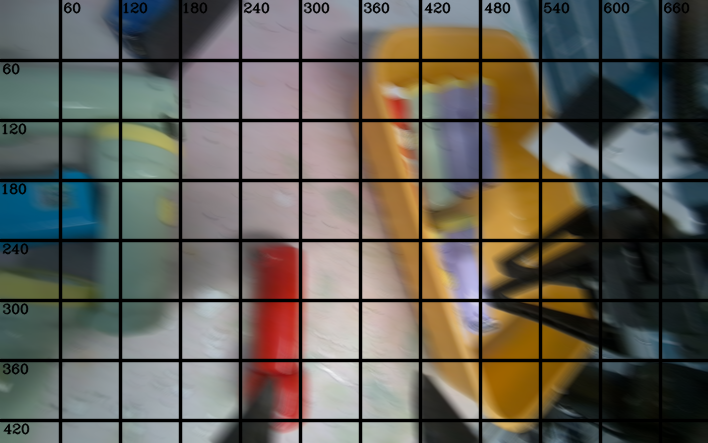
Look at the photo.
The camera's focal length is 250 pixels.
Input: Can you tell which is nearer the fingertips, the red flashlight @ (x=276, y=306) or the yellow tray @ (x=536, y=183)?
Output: red flashlight
